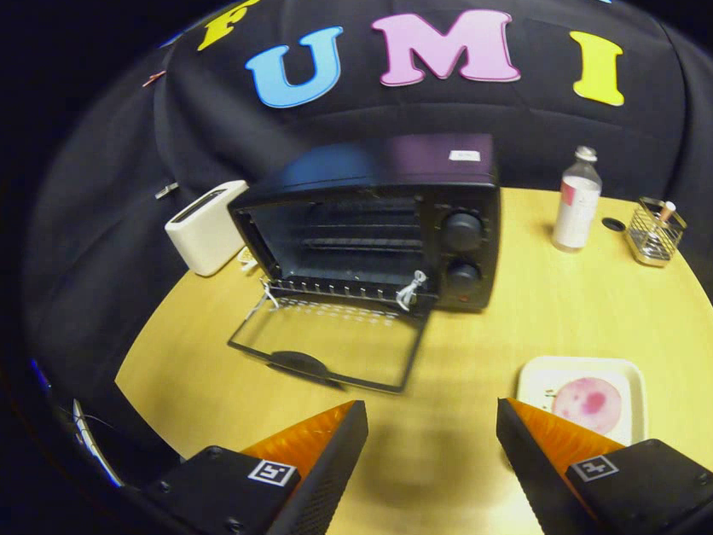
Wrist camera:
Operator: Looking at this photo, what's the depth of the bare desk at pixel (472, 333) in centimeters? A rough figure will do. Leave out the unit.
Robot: 30
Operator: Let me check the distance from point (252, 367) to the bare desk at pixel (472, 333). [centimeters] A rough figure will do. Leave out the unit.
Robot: 31
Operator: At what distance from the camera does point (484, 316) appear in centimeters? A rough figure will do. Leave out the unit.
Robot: 32
